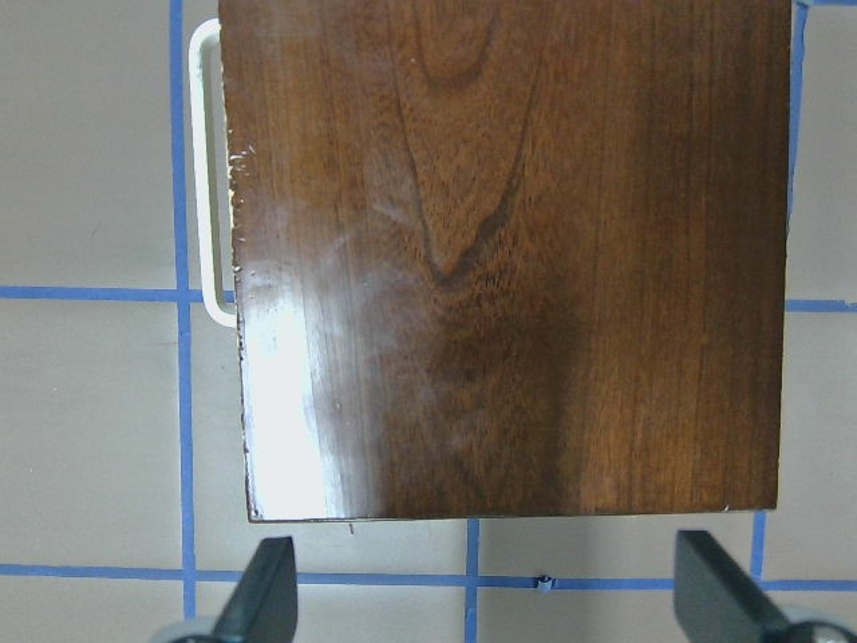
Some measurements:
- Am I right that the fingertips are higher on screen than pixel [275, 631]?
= yes
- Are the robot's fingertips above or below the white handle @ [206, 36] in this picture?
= below
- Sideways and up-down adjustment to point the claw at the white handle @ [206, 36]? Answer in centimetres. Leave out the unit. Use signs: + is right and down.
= (-13.6, -19.2)
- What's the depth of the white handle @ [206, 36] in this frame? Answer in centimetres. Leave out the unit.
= 33.7
